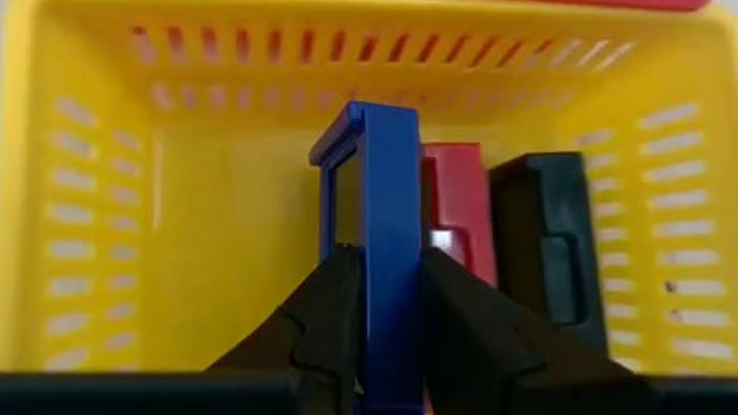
Question: How far is it from the blue flat rectangle at (371, 234) over to the yellow basket at (82, 209)? Round it.
Answer: approximately 0.06 meters

Question: Pixel (174, 297) — depth? Round it.
Answer: approximately 0.14 meters

Question: Is distance camera to the red flat rectangle at (459, 201) smaller than 0.06 meters? Answer yes or no.
Answer: no

